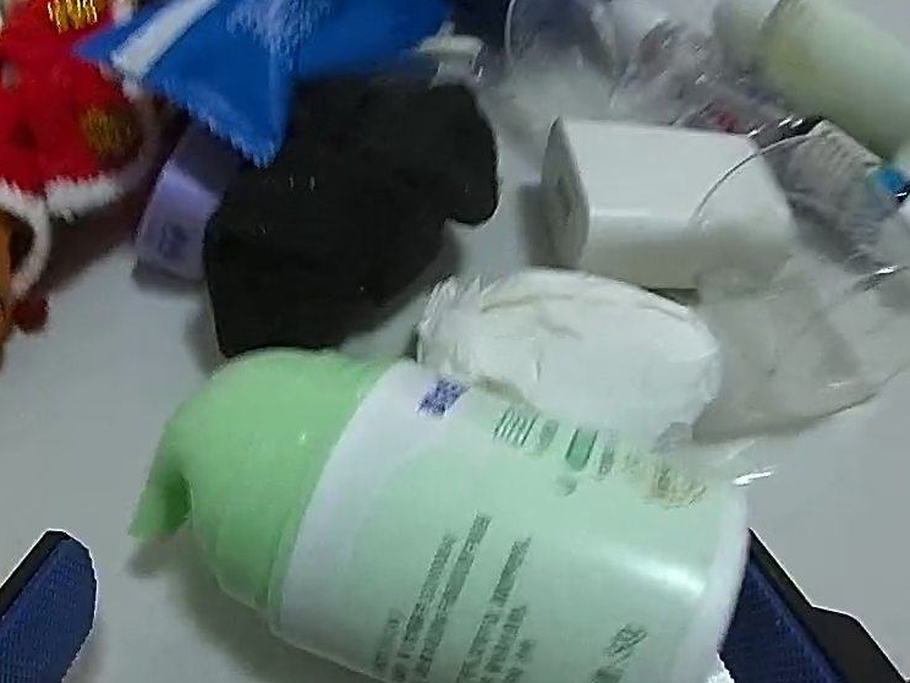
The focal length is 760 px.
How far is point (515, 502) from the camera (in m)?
0.091
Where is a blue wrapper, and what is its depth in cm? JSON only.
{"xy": [273, 28], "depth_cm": 15.5}
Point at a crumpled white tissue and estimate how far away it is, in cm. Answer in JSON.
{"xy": [579, 334], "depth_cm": 13.4}
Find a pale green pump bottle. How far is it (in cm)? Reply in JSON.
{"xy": [456, 568], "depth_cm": 8.9}
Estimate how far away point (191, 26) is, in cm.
15.2
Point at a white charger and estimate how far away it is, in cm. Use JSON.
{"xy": [652, 200], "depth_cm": 15.3}
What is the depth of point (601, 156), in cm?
15.9
